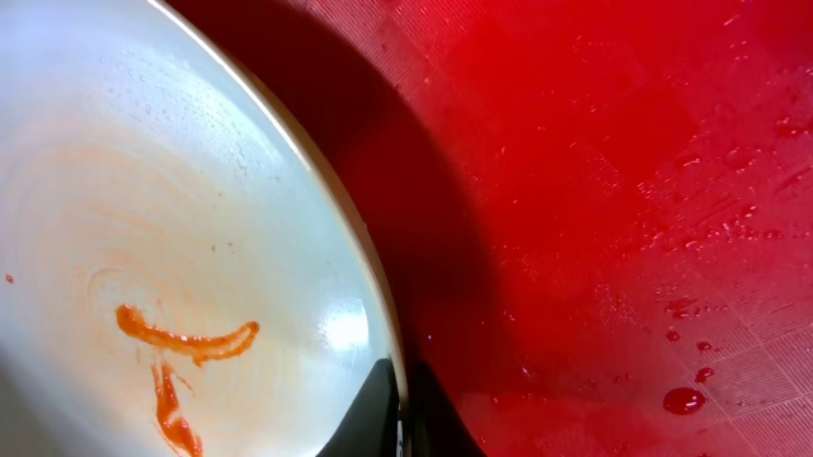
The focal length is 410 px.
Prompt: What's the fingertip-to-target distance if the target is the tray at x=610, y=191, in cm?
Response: Around 6.0 cm to the tray at x=610, y=191.

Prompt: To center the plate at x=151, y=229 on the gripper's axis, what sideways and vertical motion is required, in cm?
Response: I'd say 6.4 cm left and 2.7 cm up.

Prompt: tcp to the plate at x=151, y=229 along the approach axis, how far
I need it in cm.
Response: 2.2 cm or so.

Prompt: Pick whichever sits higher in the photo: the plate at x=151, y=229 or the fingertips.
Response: In the photo, the plate at x=151, y=229 appears higher than the fingertips.

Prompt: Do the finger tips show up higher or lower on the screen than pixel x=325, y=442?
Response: The finger tips are higher in the shot.

